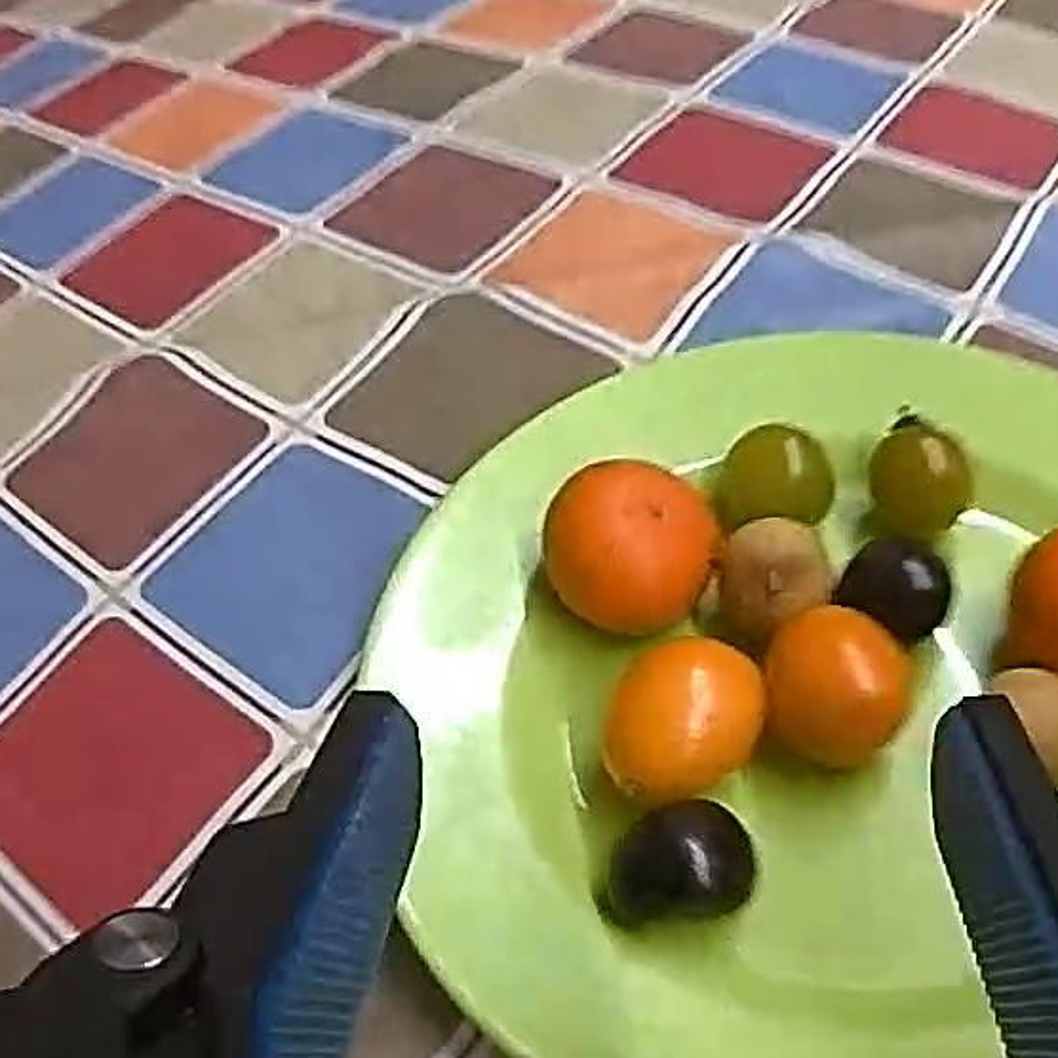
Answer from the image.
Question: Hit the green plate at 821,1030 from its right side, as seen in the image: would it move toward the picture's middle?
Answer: Yes

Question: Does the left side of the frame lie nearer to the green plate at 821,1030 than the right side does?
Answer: No

